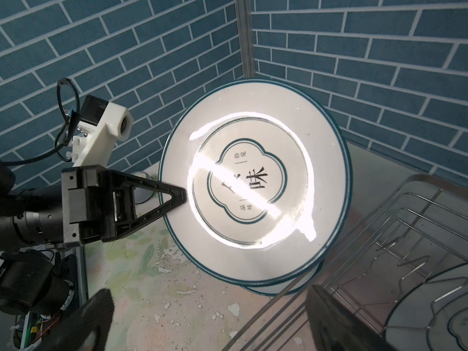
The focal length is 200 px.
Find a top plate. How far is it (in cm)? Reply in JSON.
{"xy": [255, 154], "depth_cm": 18.5}
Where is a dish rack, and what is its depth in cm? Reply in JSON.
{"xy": [419, 235], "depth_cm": 34.4}
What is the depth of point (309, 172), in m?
0.163
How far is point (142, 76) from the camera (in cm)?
57.3
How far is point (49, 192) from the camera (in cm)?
18.0
